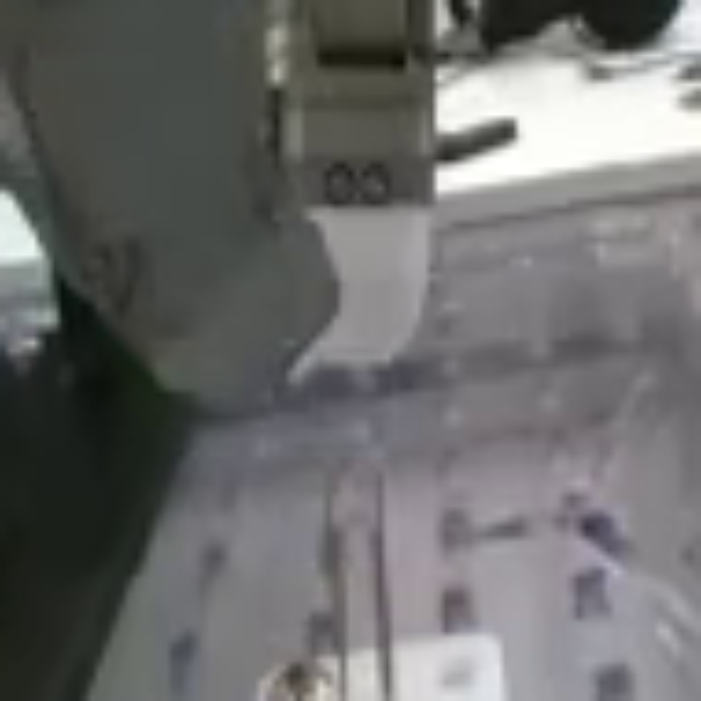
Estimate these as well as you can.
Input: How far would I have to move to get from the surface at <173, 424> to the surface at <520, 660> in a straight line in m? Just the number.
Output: 0.116
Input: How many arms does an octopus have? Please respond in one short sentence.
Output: An octopus has eight arms.
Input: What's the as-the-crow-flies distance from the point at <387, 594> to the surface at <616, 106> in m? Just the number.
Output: 0.608
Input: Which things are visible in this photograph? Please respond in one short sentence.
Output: The photograph shows a grey mechanical arm or gripper with a pale curved tip, a greyish container with dark marks or holes, a white rectangular item, and some dark objects on a white surface.
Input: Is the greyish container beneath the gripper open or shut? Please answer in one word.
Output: Open
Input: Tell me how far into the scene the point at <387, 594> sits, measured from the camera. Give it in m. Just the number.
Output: 0.187
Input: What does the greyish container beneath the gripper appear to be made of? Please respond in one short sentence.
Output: It appears to be made of plastic.
